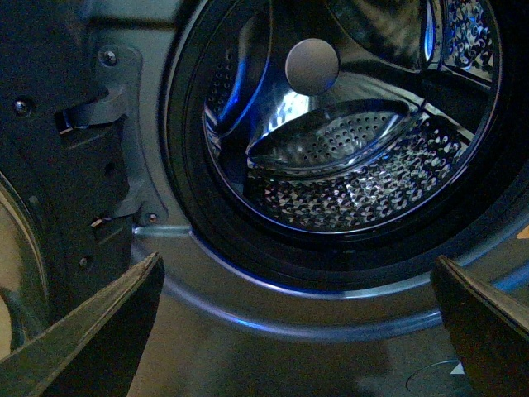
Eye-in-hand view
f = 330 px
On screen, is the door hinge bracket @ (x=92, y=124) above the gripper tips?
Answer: yes
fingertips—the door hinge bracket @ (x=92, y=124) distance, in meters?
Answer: 0.204 m
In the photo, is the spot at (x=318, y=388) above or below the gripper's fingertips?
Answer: below
